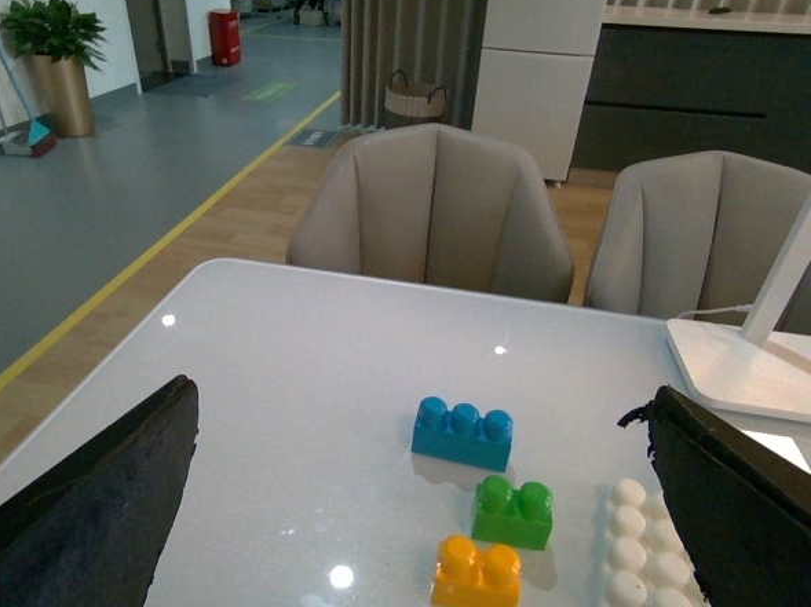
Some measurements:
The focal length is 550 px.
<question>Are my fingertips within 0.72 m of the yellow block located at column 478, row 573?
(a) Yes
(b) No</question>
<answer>(a)</answer>
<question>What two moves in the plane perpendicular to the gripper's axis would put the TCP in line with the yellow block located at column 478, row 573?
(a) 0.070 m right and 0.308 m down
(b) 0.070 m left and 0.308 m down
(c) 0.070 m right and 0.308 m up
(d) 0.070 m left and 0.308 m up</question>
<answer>(a)</answer>
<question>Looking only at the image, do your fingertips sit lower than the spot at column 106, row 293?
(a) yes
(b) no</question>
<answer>(a)</answer>
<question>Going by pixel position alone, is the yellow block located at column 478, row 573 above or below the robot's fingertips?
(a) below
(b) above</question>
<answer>(a)</answer>
